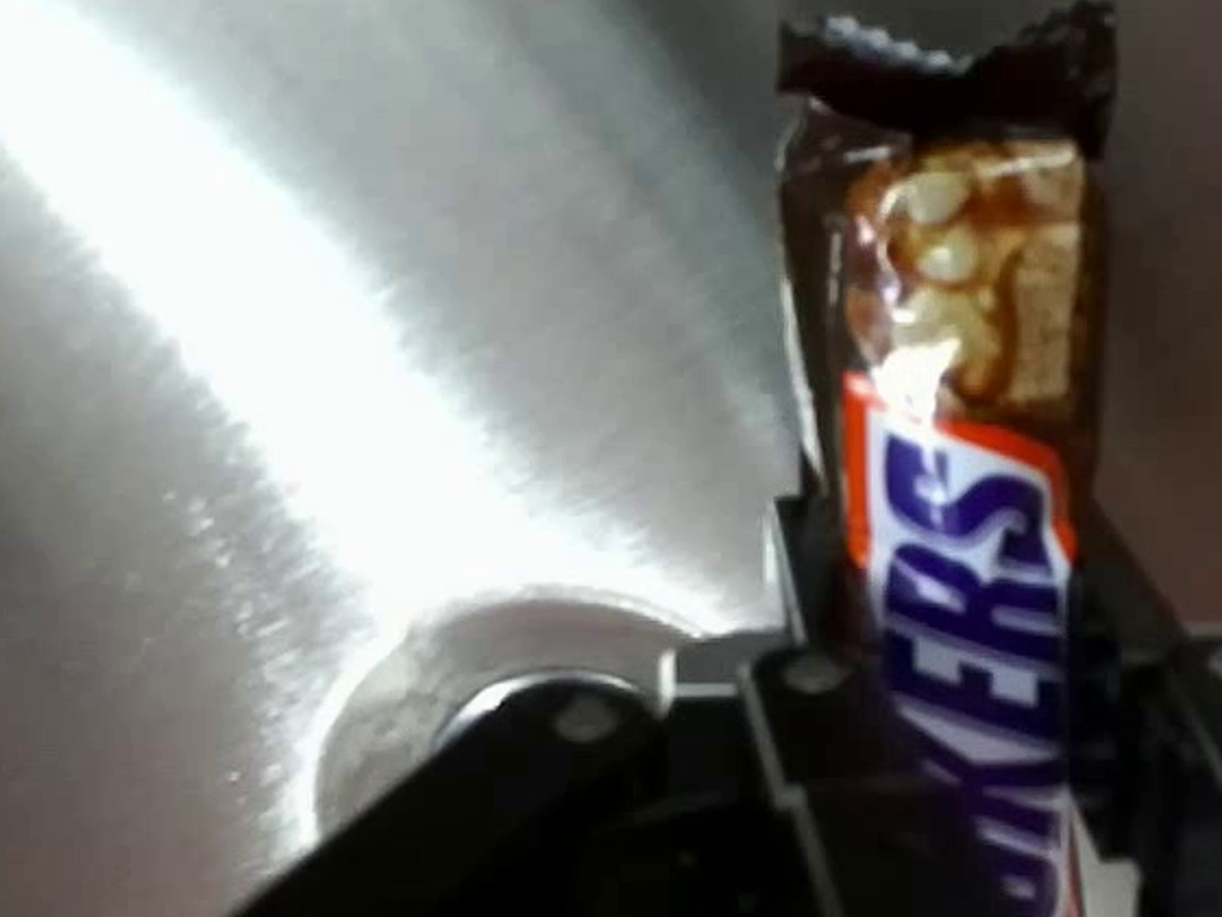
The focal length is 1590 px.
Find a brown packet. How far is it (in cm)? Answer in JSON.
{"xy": [939, 149], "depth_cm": 13.8}
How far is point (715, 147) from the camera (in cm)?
18.0
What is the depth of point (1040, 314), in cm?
13.8
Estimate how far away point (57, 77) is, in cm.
18.5
